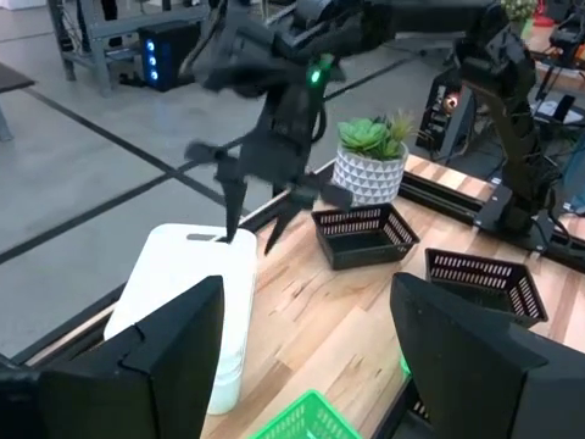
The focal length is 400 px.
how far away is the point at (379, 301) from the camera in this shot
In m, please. approximately 0.62 m
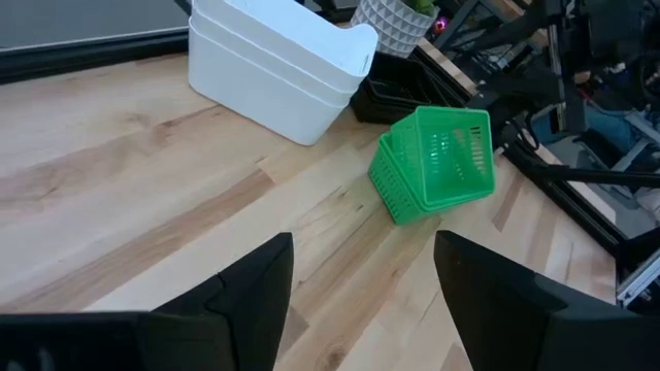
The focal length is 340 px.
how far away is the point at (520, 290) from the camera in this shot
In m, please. approximately 0.07 m
